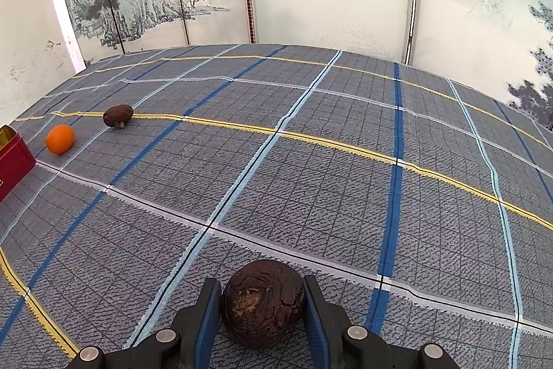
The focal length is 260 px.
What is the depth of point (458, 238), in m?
0.14
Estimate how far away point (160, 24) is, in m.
0.97
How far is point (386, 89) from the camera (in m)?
0.28
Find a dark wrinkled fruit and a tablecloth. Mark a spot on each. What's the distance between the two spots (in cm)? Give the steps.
Dark wrinkled fruit: pixel (263, 303), depth ~ 9.7 cm
Tablecloth: pixel (345, 184), depth ~ 17.2 cm
Gap in the image plane ~ 8.1 cm
Depth gap = 17.2 - 9.7 = 7.5 cm
Total distance = sqrt(gap in the image plane**2 + depth gap**2) = sqrt(8.1**2 + 7.5**2) = 11.0 cm
